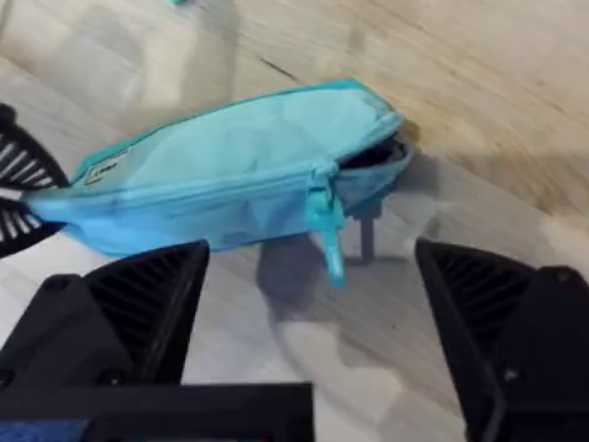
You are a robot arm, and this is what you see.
Weighing the spot at pixel (x=257, y=287) against the spot at pixel (x=6, y=108) for camera distance, the nearer is the spot at pixel (x=6, y=108).
Weighing the spot at pixel (x=324, y=198) against the spot at pixel (x=190, y=370) for camera distance, the nearer is the spot at pixel (x=324, y=198).
Weighing the spot at pixel (x=436, y=199) against the spot at pixel (x=213, y=188) for camera distance, the nearer is the spot at pixel (x=213, y=188).
Going straight from the spot at pixel (x=190, y=370) to the spot at pixel (x=213, y=188) covers 170 mm.
